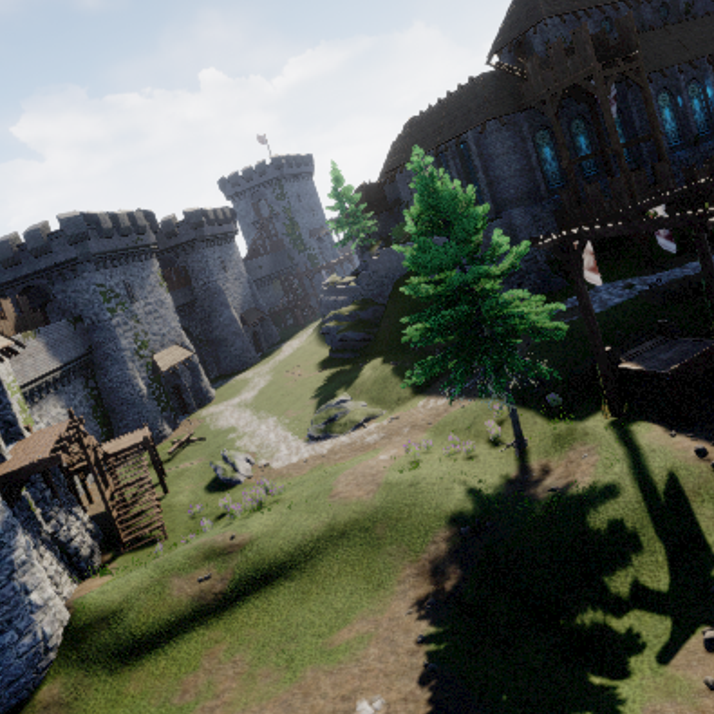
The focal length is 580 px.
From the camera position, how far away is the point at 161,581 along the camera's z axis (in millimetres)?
19952

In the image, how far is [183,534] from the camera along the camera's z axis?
84.5ft

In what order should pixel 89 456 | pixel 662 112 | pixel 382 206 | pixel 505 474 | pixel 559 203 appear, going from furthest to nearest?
pixel 382 206, pixel 662 112, pixel 559 203, pixel 89 456, pixel 505 474

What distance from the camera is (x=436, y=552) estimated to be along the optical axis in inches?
696

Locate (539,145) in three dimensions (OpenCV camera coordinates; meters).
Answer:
(11.81, -13.80, 36.15)

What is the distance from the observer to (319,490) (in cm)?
2339

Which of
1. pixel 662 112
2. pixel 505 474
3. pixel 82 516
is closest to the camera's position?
pixel 505 474

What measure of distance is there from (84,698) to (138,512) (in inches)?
407

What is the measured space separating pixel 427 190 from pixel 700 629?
535 inches

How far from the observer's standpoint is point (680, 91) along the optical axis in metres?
39.3

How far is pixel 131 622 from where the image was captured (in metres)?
18.7

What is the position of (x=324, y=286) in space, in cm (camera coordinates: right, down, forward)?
(-381, -857, 6706)

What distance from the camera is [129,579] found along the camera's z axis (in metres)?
20.2

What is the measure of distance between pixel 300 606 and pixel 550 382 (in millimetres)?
13315

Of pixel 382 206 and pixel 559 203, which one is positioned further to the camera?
pixel 382 206

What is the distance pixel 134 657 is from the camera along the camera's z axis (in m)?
17.8

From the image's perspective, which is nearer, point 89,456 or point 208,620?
point 208,620

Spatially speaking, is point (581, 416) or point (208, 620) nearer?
point (208, 620)

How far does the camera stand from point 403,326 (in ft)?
134

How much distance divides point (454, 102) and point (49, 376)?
31590 millimetres

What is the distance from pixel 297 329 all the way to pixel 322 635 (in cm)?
5748

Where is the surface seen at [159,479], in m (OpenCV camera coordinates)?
(-10.10, 6.09, 30.46)

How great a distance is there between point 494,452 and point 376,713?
10782 mm
